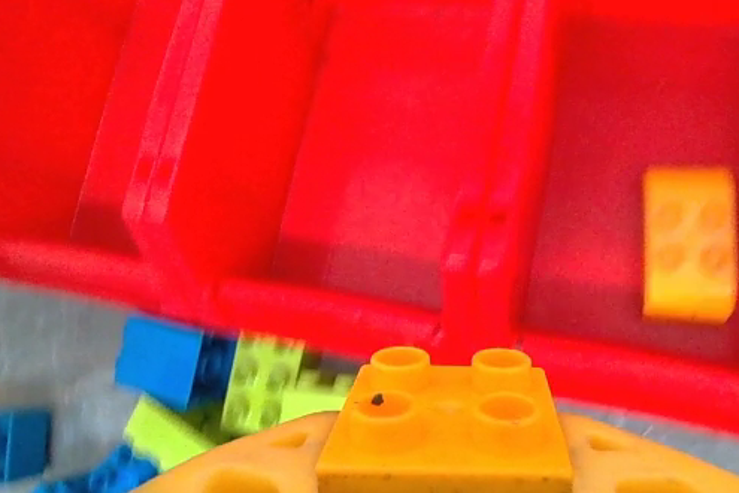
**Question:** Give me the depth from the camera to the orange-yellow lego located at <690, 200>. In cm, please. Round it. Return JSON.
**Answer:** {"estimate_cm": 23}

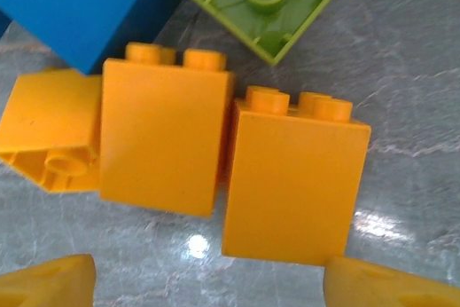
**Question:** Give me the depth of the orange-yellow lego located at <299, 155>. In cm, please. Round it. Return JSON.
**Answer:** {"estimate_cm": 9}

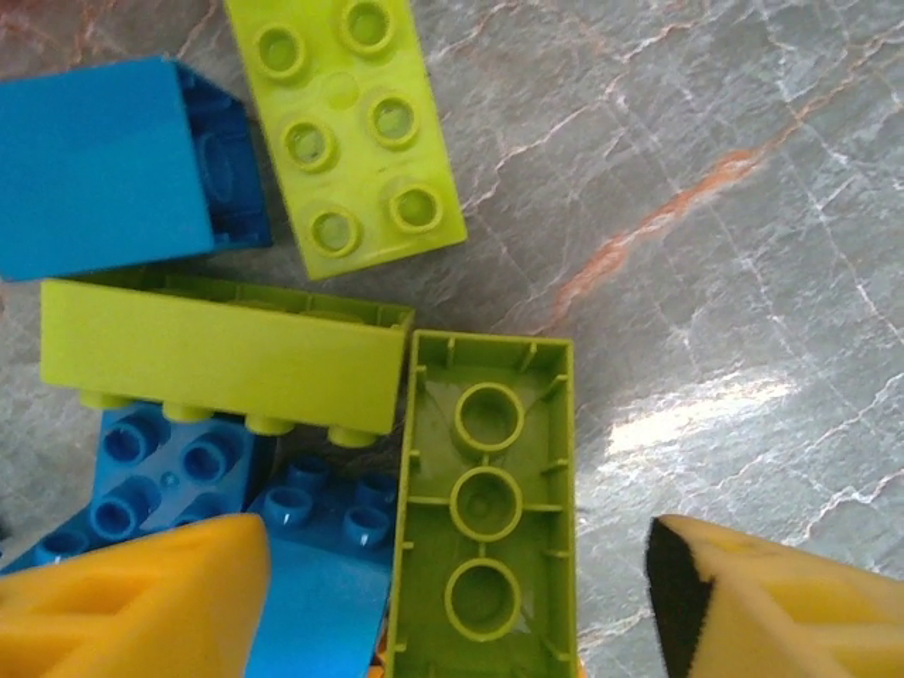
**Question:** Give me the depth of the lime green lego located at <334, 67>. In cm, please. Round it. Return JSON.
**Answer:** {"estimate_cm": 10}

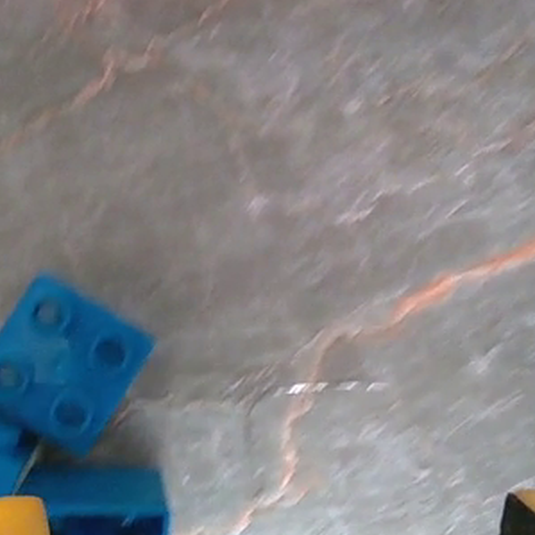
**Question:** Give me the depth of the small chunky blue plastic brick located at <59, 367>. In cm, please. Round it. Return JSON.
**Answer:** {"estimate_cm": 16}

